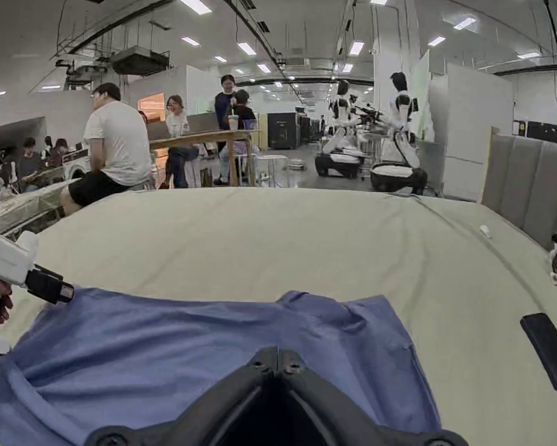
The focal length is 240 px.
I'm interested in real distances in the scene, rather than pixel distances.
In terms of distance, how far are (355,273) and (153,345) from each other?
1.148 ft

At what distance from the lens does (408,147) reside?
2.530 meters

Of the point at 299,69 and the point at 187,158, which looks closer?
the point at 187,158

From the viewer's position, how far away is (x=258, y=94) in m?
7.391

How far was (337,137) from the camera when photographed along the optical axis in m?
3.481

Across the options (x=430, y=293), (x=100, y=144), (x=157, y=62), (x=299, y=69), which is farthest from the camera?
(x=299, y=69)

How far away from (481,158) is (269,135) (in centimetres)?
612.6

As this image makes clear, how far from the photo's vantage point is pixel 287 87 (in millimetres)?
7150

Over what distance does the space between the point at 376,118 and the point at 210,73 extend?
6730 mm

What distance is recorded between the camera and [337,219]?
2.176ft

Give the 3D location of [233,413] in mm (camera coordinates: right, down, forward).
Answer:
(-15, 61, 59)

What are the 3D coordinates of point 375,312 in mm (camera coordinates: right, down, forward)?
(131, 119, 285)

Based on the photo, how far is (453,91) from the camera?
6.711ft

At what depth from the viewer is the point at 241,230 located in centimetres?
60.7

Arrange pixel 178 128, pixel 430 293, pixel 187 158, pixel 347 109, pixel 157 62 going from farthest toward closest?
pixel 157 62, pixel 347 109, pixel 187 158, pixel 178 128, pixel 430 293

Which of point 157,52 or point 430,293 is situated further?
point 157,52

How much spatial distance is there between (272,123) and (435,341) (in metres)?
7.697

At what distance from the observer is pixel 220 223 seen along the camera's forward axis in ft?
2.176

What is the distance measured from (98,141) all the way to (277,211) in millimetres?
1372

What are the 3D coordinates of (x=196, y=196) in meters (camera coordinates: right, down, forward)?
(-0.343, -0.114, 0.958)

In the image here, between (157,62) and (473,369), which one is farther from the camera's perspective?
(157,62)

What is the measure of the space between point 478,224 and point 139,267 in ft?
3.258

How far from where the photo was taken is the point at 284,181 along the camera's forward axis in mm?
3304
